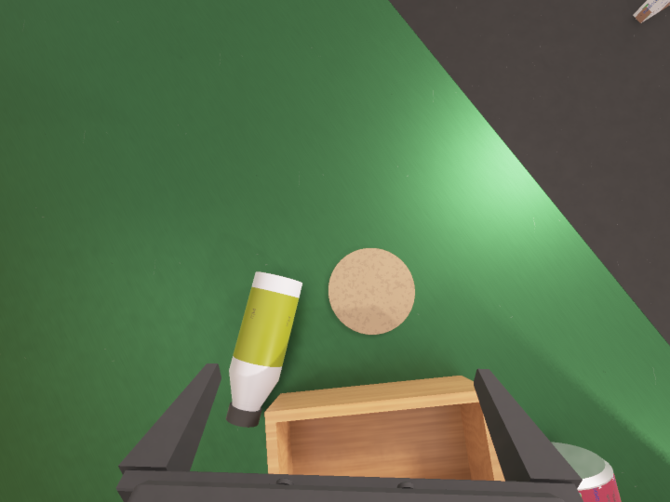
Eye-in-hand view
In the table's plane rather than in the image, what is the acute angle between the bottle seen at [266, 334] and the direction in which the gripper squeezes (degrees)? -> 78°
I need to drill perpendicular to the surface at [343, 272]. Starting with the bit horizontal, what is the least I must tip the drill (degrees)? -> 90°
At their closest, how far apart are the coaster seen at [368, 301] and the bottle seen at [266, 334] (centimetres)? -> 2.9 cm
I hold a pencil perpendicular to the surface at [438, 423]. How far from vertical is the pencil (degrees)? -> 0°
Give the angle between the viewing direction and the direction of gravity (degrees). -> 11°
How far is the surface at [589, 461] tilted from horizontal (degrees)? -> 90°
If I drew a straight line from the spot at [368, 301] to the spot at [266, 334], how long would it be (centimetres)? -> 10.8 cm
